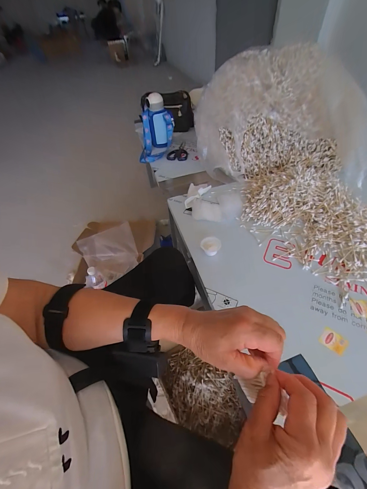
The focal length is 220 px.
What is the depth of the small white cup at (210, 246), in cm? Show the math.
Edges: (200, 245), (221, 245)
Actual size parallel to the image plane ≈ 5.9 cm
Apparent size = 221 - 200 = 21 px
Distance from the camera = focal length · actual size / apparent size = 220 · 5.9 / 21 = 61.8 cm
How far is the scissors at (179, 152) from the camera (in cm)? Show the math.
Edges: (167, 154), (188, 154)
Actual size parallel to the image plane ≈ 9.7 cm
Apparent size = 188 - 167 = 21 px
Distance from the camera = focal length · actual size / apparent size = 220 · 9.7 / 21 = 101.6 cm
